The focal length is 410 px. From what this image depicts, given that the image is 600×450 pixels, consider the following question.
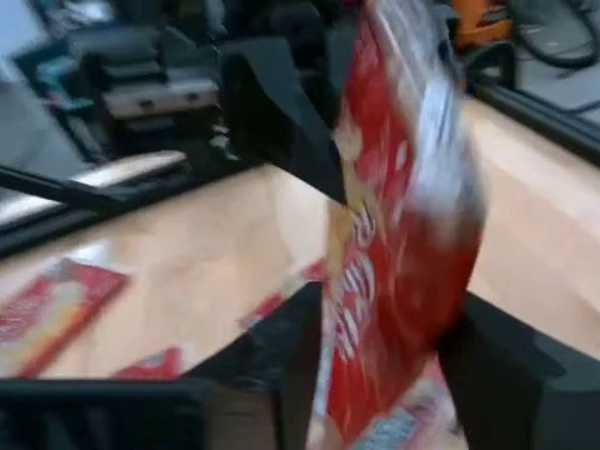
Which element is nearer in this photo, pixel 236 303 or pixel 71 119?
pixel 236 303

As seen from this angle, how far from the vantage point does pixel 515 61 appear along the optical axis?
20.26 inches

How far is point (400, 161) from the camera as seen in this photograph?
79 mm

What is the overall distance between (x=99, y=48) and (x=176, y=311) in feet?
0.83

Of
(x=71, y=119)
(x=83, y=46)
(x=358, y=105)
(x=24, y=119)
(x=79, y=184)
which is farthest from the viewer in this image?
(x=24, y=119)

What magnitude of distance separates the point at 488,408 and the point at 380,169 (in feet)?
0.17

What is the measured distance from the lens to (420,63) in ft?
0.26

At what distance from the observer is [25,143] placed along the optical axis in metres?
3.31

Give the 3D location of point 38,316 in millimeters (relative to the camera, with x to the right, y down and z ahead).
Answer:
(-245, 87, 400)

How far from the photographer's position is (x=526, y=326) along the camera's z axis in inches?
2.85

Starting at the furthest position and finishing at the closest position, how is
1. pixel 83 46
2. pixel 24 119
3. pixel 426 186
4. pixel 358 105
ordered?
pixel 24 119
pixel 83 46
pixel 358 105
pixel 426 186

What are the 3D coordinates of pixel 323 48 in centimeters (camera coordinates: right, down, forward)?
(1.2, -8.5, 19.5)

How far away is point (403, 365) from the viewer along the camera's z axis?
0.09 metres

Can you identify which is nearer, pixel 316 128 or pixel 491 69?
pixel 316 128

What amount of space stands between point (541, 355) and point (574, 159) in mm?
386

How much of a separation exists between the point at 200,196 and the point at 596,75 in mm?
2472

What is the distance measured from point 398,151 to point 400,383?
53 mm

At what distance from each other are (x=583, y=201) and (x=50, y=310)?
493 millimetres

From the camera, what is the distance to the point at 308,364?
82mm

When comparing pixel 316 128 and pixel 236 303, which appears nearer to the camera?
pixel 316 128

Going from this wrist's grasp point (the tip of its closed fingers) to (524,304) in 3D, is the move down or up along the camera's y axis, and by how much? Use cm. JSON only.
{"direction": "down", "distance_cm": 3.6}

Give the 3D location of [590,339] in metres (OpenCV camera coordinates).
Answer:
(0.181, 0.071, 0.234)

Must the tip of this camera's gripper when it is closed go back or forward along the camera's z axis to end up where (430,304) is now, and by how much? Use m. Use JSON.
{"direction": "back", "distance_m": 0.028}

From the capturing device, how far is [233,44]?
0.17m

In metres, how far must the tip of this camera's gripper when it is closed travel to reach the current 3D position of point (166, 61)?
0.14

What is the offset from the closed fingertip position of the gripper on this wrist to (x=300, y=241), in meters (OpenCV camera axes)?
(-0.019, -0.003, 0.283)

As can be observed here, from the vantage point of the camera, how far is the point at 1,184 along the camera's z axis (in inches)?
18.86
